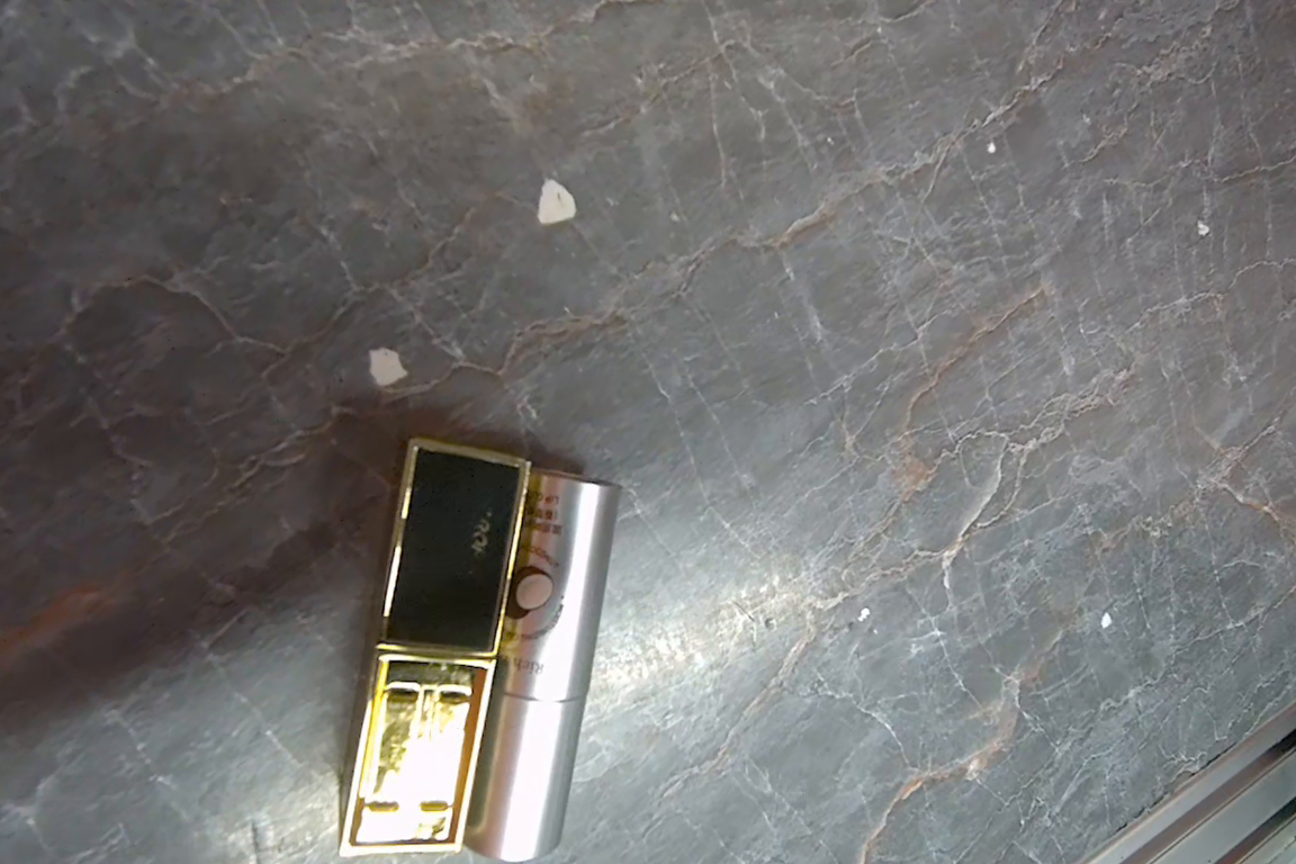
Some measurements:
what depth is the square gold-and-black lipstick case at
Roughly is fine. 6 inches
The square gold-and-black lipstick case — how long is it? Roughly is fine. 3 inches
